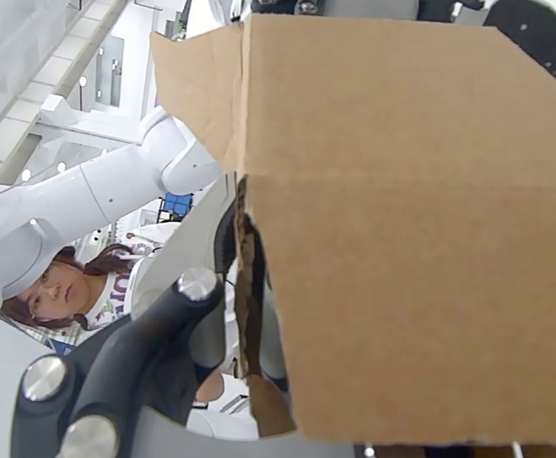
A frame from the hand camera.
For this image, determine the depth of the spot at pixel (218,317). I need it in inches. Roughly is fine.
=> 3 inches, roughly.
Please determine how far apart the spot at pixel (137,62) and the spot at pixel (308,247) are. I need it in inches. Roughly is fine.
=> Best guess: 262 inches.
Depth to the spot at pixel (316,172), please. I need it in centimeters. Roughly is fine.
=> Its depth is about 7 centimeters.
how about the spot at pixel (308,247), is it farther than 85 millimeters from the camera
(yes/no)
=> no
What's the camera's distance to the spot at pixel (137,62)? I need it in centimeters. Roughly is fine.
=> 581 centimeters, roughly.
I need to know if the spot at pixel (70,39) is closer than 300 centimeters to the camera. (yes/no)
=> no
